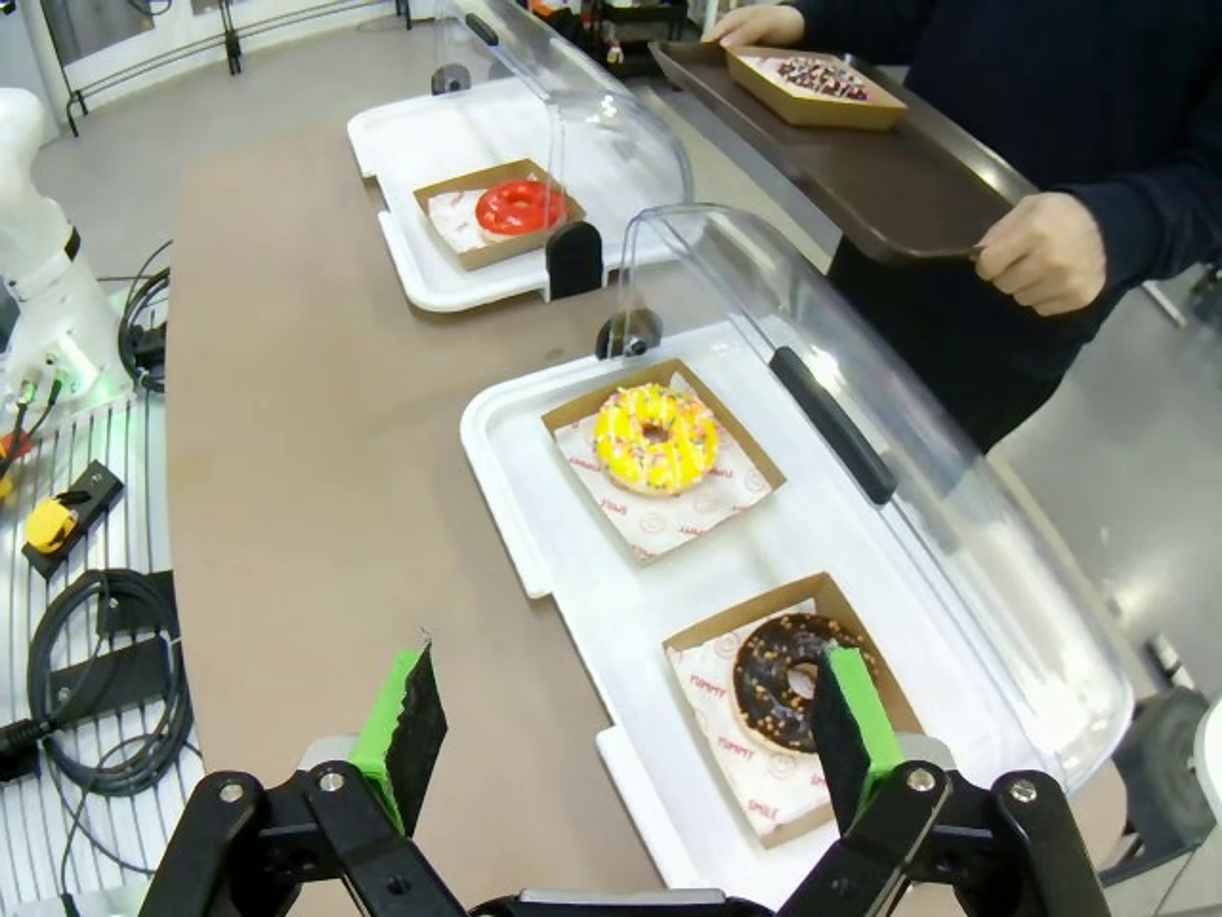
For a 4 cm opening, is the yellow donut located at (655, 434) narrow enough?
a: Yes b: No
b
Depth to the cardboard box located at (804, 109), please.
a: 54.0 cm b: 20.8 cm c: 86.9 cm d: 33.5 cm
a
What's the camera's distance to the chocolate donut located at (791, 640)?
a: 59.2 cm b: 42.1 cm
b
